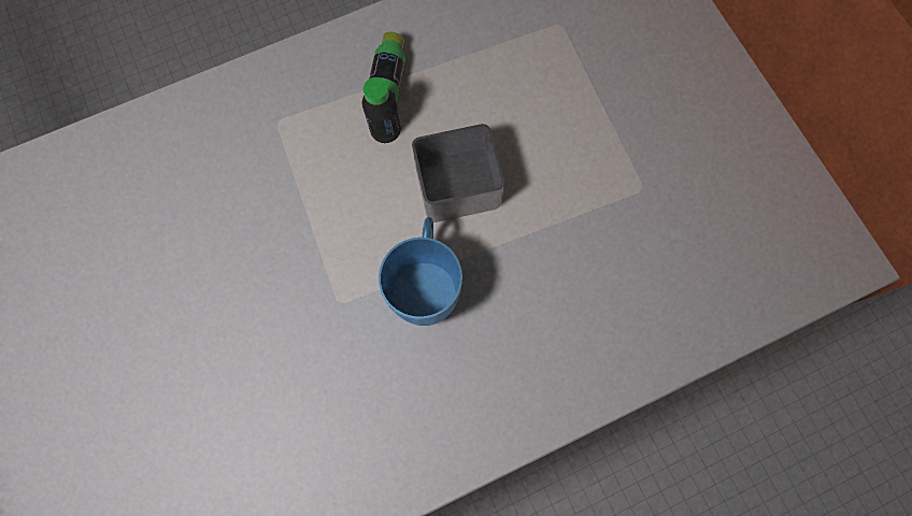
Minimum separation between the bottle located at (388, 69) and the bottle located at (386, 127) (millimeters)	16
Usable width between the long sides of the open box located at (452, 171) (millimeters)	84
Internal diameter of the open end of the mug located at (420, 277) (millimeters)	90
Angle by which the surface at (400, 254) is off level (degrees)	87
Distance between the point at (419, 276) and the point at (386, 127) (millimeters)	198
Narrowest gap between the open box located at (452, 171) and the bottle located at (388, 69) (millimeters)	88
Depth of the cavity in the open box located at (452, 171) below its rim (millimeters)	65
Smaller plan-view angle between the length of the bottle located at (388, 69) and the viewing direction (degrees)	10
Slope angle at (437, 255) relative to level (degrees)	86
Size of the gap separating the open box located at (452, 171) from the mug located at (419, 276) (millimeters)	13
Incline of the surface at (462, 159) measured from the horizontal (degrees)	1
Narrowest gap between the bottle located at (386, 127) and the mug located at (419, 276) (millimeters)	139
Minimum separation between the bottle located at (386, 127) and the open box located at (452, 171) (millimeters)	46
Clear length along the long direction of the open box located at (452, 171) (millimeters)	94
